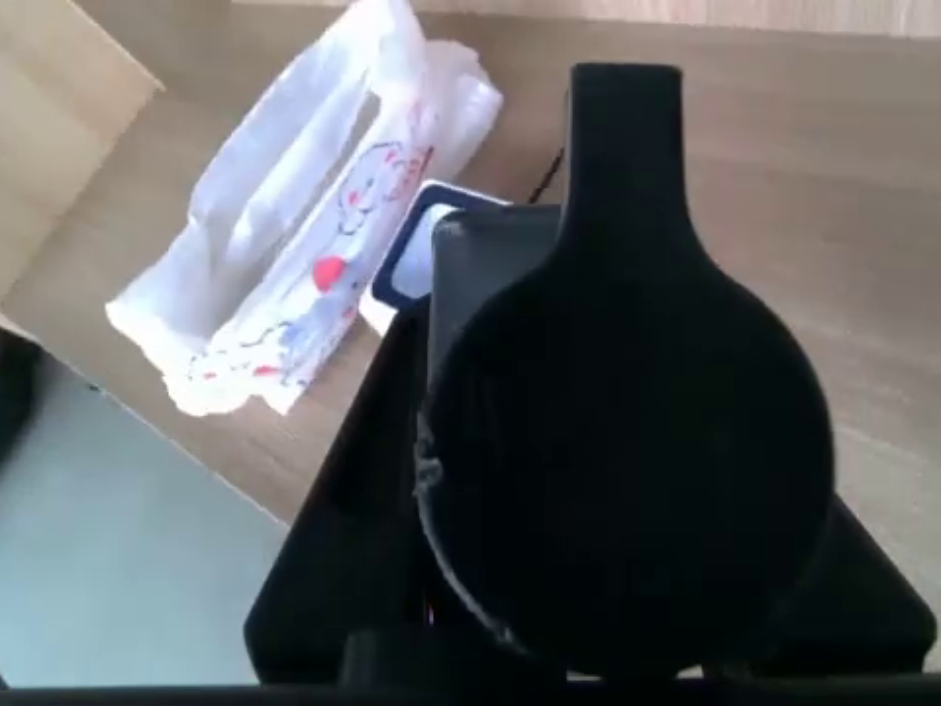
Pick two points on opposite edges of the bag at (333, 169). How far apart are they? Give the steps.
True size: about 33.7 cm
Endpoints: (171, 395), (426, 42)
Size in the image = sqrt((426 - 171)^2 + (395 - 42)^2) = 435 px
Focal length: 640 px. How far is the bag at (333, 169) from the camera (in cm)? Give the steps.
Depth = focal length * true size / size in the image = 640 * 33.7 / 435 = 49.6 cm
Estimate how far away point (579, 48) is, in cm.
55.3
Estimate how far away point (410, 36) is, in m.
0.463
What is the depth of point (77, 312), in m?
0.647
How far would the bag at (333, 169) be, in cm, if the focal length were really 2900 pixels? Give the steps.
Depth = focal length * true size / size in the image = 2900 * 33.7 / 435 = 224.7 cm
